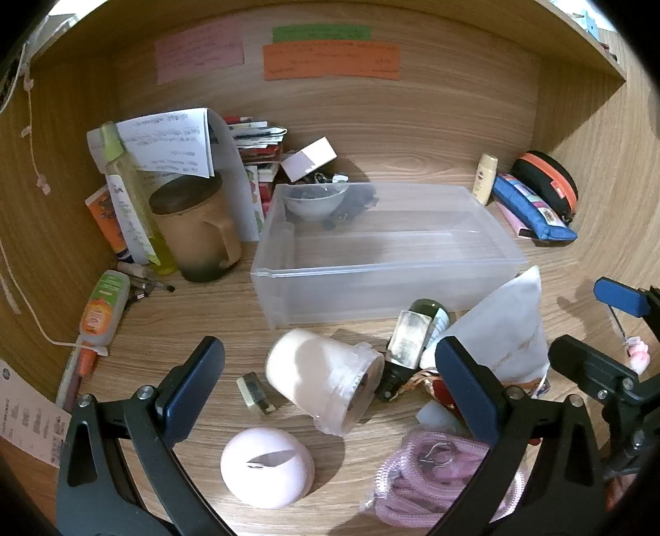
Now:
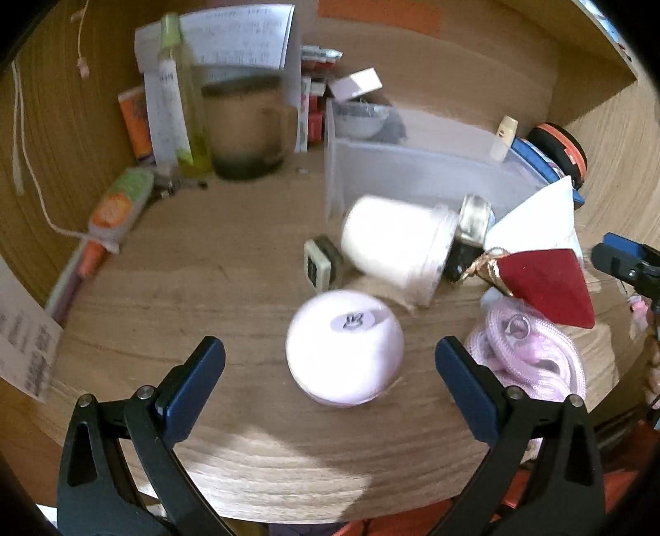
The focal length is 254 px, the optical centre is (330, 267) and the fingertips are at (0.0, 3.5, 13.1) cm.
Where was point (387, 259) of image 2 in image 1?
[303, 397]
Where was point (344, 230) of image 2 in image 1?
[266, 369]
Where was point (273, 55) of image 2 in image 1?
[201, 164]
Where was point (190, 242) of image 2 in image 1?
[160, 353]
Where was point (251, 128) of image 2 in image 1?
[198, 239]
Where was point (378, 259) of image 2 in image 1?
[296, 396]
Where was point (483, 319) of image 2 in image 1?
[402, 446]
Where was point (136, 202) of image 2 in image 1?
[116, 306]
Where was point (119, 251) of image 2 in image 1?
[107, 354]
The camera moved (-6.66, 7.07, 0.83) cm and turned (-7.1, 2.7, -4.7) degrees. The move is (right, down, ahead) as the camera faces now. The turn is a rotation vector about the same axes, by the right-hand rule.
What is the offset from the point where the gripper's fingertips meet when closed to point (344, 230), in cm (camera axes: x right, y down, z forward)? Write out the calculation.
Match in image 1: (266, 369)
Lens distortion: too large to triangulate
Depth by eye ~ 16.2 cm
Right of the camera = (x - centre x) * depth / focal length = (344 - 330) * 16.2 / 254 = 0.9 cm
Down from the camera = (y - centre y) * depth / focal length = (230 - 267) * 16.2 / 254 = -2.4 cm
Offset = (right, down, depth) - fingertips = (0.9, -2.4, 16.2) - (0.0, 3.5, 13.1) = (0.9, -5.9, 3.1) cm
Between the fingers? no
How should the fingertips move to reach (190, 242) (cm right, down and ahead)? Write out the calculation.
Match in image 1: (160, 353)
Lens distortion: too large to triangulate
Depth by eye ~ 20.1 cm
Right of the camera ~ -12.5 cm
Down from the camera ~ -2.3 cm
Offset = (right, down, depth) - fingertips = (-12.5, -2.3, 20.1) - (0.0, 3.5, 13.1) = (-12.5, -5.8, 7.0) cm
Between the fingers? no
